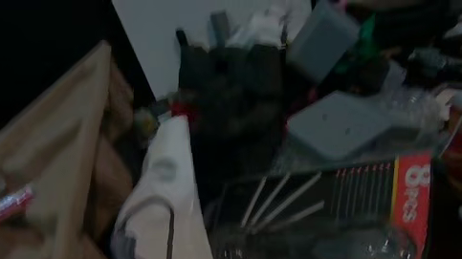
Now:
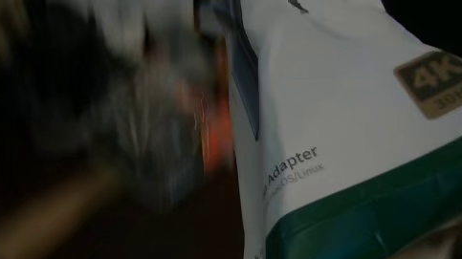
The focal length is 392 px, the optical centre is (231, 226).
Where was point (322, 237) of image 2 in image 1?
moved
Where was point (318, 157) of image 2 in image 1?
moved
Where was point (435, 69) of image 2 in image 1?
on the gripper
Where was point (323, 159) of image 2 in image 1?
moved
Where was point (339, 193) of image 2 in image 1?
moved
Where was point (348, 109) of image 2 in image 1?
moved
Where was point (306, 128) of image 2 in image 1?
moved
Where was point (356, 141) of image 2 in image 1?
moved
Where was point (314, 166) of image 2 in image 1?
moved
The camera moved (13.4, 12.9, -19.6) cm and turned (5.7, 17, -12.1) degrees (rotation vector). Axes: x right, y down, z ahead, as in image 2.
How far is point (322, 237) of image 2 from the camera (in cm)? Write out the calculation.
Match in image 1: it moved, so can't triangulate
Estimated depth ≈ 8.2 cm
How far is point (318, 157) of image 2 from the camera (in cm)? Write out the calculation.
Match in image 1: it moved, so can't triangulate
Estimated depth ≈ 9.4 cm
